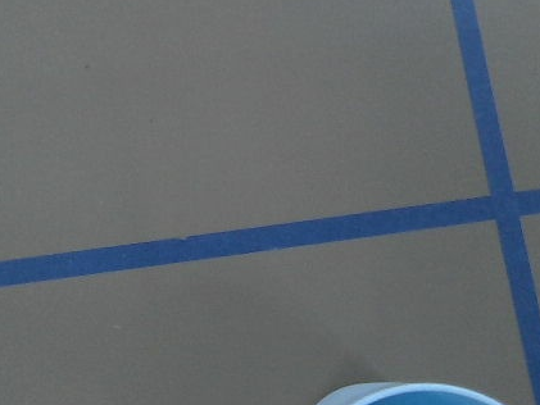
Can you tell how far the spot at 75,351 is from the camera, in mm?

231

What distance is there between the spot at 53,394 and the spot at 418,278, in mm?

150

Say the depth of the spot at 302,168. In mm, please.

245

What is the distance between the camera and the spot at 299,256, in mm?

240

Checking: how far is the spot at 53,394 from my camera right now, in mm?

229

